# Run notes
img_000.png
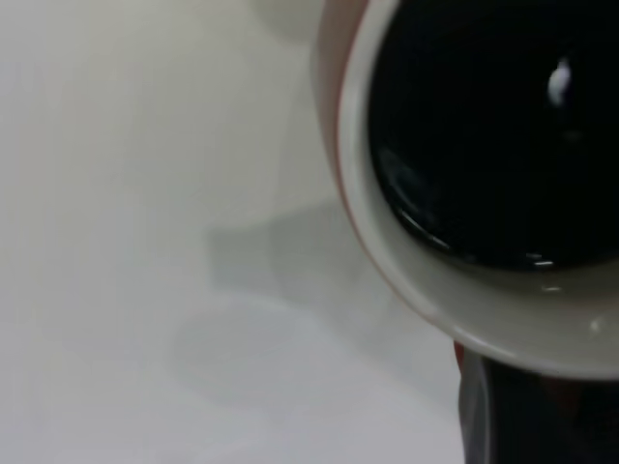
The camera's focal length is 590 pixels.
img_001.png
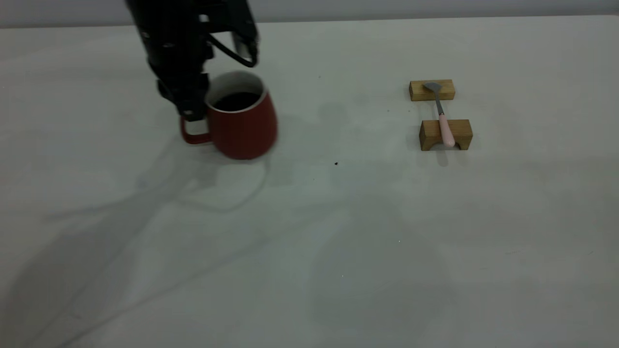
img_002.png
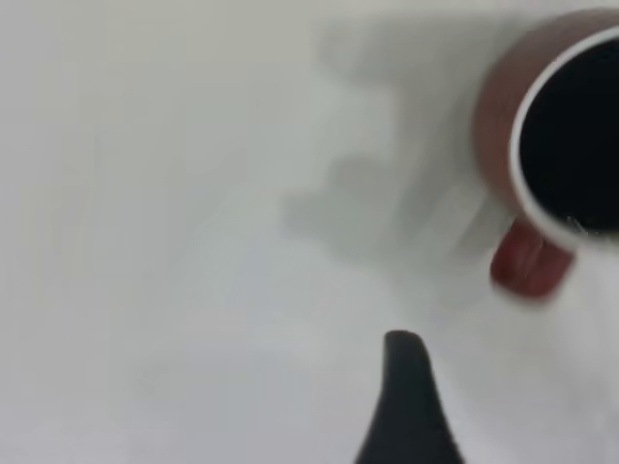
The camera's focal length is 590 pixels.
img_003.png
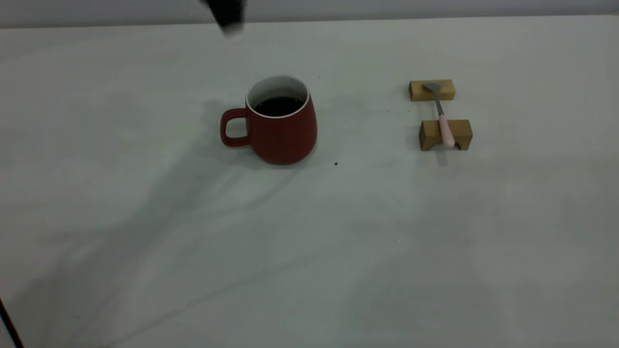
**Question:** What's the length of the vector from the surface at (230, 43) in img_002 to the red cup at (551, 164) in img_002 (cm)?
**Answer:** roughly 16.5 cm

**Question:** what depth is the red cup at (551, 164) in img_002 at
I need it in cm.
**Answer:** roughly 27.5 cm

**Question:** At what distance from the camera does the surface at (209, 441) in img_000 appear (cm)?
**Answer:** roughly 23.3 cm

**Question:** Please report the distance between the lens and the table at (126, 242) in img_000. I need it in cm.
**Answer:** roughly 20.4 cm

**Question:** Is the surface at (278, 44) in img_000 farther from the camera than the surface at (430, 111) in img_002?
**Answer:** no

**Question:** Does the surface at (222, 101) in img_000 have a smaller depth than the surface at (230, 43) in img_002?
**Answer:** yes

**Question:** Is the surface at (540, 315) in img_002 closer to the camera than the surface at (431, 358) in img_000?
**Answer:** no

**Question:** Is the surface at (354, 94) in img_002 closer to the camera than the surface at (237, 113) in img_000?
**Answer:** no

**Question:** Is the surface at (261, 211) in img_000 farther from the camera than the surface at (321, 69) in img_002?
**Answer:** no

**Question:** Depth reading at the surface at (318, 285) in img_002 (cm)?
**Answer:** roughly 32.9 cm

